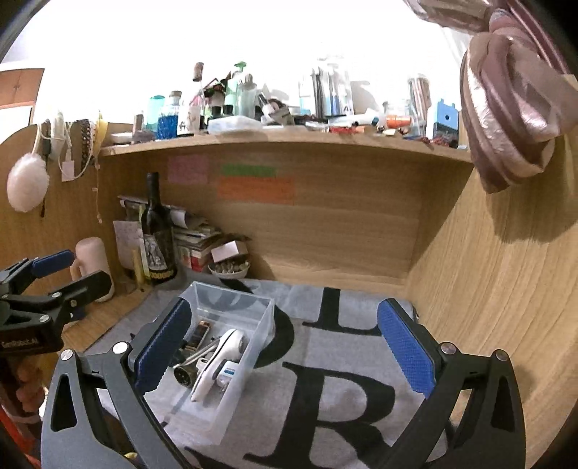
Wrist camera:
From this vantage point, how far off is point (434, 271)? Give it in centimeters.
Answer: 35.9 centimeters.
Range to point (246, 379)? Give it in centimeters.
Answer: 27.6 centimeters.
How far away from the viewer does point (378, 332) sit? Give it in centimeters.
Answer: 39.0 centimeters.
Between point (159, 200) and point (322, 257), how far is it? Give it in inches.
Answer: 16.4 inches.
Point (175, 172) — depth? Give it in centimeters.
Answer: 58.4 centimeters.
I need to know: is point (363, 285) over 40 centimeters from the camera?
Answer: Yes.
